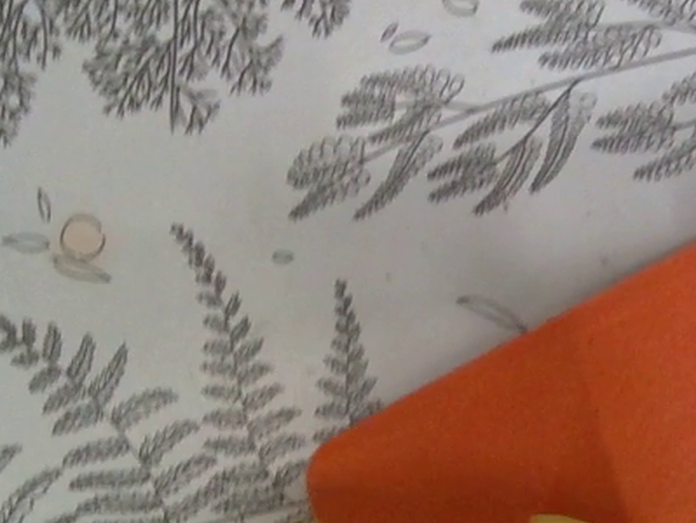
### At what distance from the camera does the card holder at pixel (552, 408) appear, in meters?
Approximately 0.100 m

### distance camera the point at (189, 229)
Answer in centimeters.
Approximately 11.4 cm

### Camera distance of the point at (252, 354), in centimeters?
Approximately 11.1 cm

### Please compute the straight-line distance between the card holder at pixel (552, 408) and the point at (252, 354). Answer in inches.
Approximately 1.9 in

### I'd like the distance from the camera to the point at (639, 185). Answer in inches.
Approximately 4.0 in

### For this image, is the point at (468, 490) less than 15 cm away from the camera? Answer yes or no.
Yes

